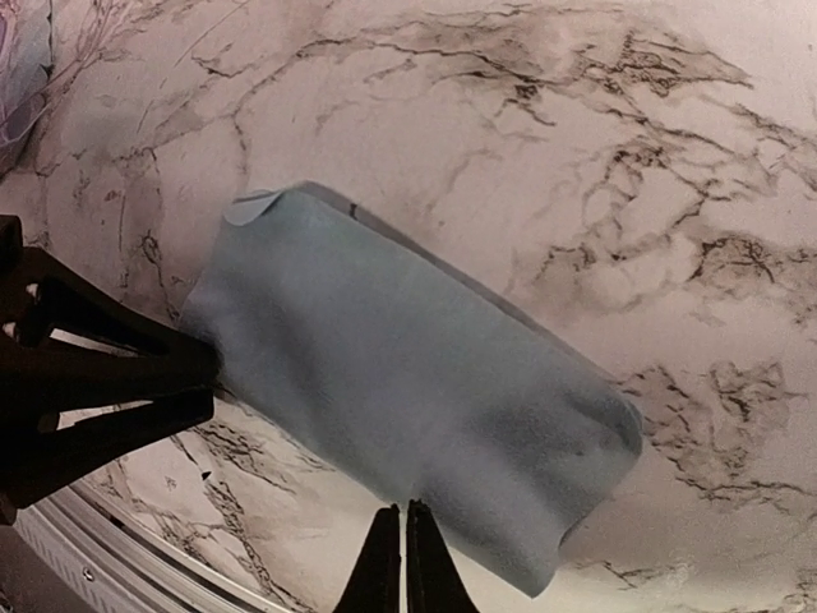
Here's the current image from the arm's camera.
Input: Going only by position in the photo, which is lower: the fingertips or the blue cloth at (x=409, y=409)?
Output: The fingertips.
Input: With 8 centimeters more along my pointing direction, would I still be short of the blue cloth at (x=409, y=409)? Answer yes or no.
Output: No.
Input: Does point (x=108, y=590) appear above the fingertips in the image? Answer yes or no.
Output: No.
